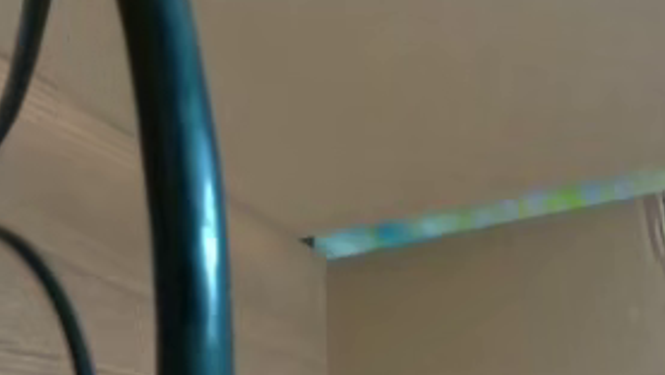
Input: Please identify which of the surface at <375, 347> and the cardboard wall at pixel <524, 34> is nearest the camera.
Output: The cardboard wall at pixel <524, 34>.
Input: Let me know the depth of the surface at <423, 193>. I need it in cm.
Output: 99.2 centimetres.
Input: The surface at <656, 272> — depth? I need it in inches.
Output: 37.7 inches.
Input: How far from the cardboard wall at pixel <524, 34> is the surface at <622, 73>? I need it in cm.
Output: 12.0 centimetres.
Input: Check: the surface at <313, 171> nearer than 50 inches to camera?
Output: Yes.
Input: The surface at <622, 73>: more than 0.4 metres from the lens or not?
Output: Yes.
